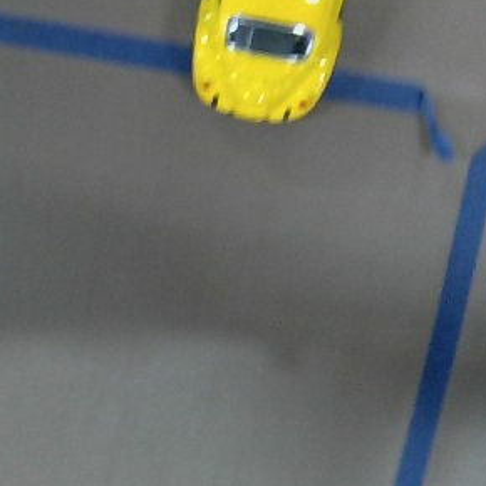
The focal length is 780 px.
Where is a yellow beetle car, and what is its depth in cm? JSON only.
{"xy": [268, 29], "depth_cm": 24.7}
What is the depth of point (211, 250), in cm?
28.4
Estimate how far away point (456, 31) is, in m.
0.269
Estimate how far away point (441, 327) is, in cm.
28.5
